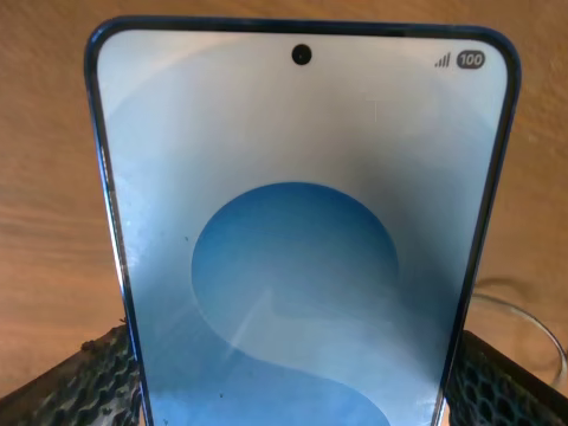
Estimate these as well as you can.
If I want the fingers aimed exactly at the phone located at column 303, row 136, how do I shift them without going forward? Right by 1 millimetre; up by 54 millimetres
